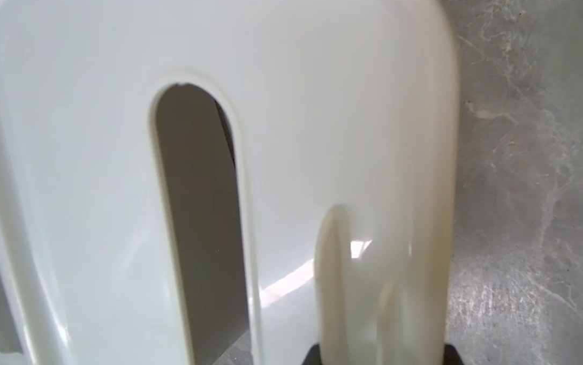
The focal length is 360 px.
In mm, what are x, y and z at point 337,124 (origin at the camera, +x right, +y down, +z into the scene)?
(12, -13, 85)

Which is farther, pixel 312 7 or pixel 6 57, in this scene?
pixel 6 57

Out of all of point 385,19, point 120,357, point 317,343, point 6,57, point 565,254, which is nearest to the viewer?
point 385,19

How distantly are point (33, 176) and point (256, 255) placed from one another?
7.0 cm

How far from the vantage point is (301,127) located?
90 millimetres

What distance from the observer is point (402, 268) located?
8.4 centimetres

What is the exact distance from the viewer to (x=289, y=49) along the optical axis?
85mm

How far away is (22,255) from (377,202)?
11.0 cm

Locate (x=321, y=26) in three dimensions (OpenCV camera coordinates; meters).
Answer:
(0.007, -0.033, 0.080)

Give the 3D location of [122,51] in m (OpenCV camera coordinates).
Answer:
(-0.042, -0.032, 0.104)

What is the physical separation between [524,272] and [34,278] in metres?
0.214

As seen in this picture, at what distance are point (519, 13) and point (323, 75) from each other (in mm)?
147

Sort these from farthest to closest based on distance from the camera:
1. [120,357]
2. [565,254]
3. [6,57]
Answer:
[565,254] → [120,357] → [6,57]

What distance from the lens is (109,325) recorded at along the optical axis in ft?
0.437

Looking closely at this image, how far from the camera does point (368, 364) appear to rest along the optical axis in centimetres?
8.9

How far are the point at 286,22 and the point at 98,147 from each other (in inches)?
2.57

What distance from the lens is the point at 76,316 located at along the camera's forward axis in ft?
0.447

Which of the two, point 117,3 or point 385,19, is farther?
point 117,3

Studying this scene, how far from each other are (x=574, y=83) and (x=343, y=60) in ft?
0.496

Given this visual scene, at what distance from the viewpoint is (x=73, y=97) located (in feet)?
0.371

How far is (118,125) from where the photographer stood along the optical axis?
0.367ft

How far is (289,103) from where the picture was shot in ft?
0.293
